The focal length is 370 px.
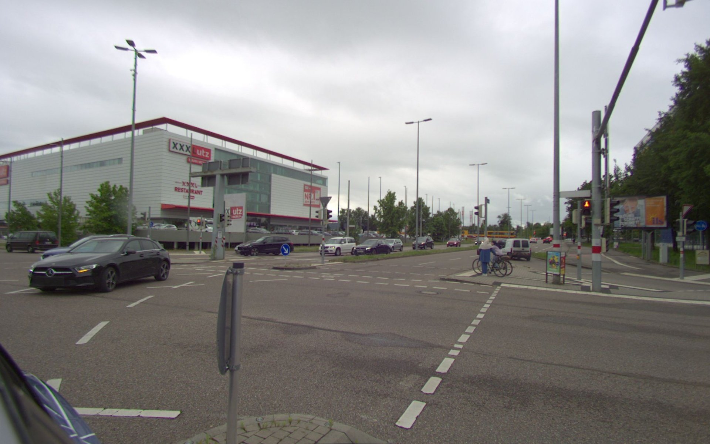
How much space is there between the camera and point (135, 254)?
11219 mm

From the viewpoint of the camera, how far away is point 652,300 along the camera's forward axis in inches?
450

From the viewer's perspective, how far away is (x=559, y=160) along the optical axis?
14649 millimetres

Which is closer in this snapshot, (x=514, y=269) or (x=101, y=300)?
(x=101, y=300)

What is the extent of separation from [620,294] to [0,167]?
65032 millimetres

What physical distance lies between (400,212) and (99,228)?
4903cm

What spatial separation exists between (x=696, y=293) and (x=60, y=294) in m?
20.8

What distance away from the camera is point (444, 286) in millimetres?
12535

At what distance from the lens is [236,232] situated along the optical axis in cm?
4069

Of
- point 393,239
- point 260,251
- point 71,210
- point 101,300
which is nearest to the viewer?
point 101,300

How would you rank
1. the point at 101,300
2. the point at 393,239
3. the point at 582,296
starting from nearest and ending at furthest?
1. the point at 101,300
2. the point at 582,296
3. the point at 393,239

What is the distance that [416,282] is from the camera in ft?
45.3

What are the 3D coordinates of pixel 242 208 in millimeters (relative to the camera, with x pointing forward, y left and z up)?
(40302, 11646, 1292)

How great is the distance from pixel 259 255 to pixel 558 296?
2354 centimetres

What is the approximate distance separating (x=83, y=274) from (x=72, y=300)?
4.57 ft

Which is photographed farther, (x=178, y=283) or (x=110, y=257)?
(x=178, y=283)

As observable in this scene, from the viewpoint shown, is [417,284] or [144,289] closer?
[144,289]

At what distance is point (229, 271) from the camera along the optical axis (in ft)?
56.9

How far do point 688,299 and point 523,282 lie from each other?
4.85 meters

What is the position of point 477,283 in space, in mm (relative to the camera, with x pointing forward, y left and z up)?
(13683, -4752, -2247)

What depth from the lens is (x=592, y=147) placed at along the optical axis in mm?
13068

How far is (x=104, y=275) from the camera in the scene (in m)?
9.91

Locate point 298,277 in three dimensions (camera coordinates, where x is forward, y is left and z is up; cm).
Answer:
(1494, 206, -223)
